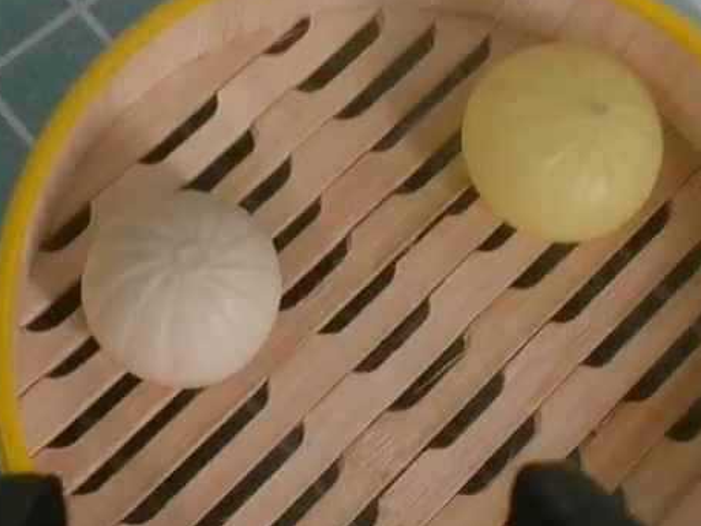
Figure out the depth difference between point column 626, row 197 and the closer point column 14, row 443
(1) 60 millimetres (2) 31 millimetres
1
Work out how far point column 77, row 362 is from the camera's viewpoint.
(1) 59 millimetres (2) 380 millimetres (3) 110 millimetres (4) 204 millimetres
2
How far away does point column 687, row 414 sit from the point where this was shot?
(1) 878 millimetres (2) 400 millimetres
2
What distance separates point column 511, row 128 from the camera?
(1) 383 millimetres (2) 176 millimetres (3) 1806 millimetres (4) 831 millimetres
1
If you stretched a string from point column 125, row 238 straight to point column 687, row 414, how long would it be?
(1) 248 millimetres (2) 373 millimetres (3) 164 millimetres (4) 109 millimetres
3
